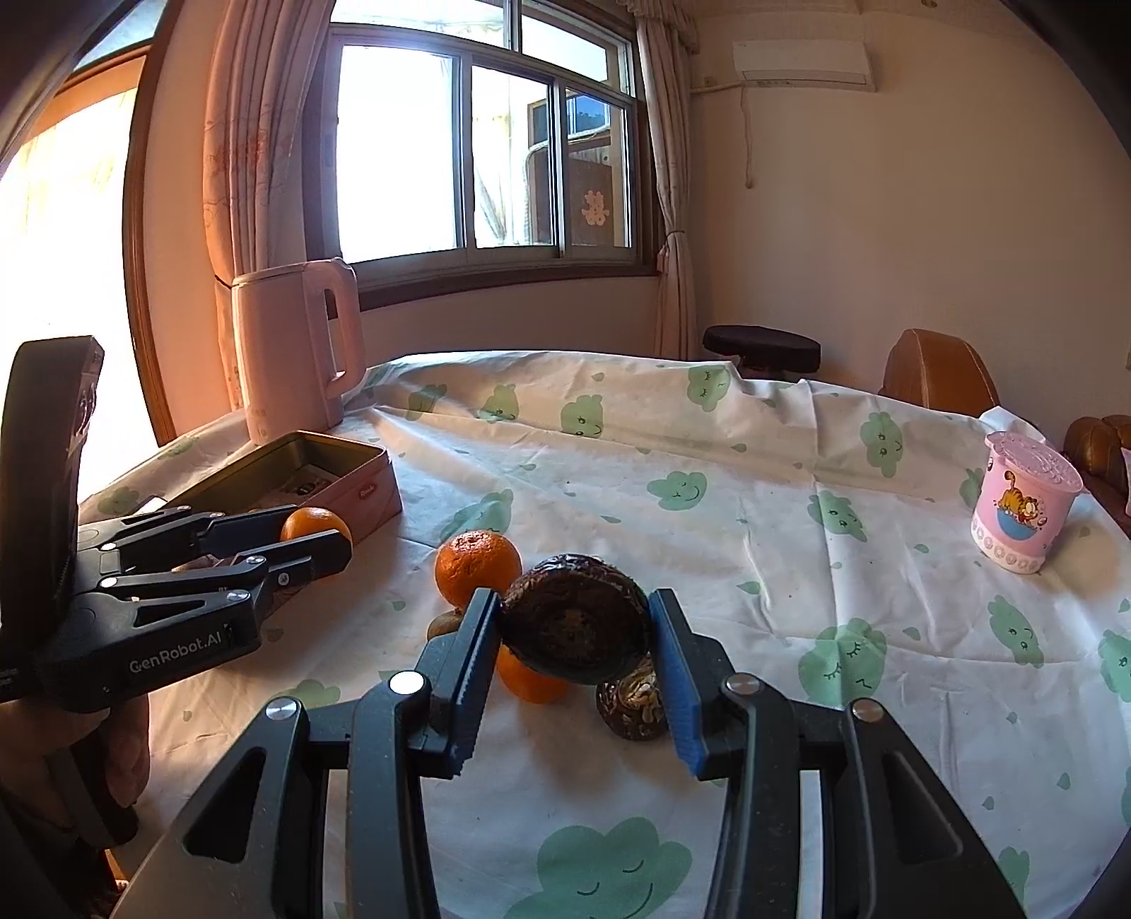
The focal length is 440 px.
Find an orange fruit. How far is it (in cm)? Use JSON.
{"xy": [473, 560], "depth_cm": 20.7}
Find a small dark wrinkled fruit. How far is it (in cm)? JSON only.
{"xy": [630, 706], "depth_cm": 14.8}
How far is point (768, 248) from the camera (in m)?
1.96
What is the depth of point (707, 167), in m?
1.94
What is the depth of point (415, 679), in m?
0.07
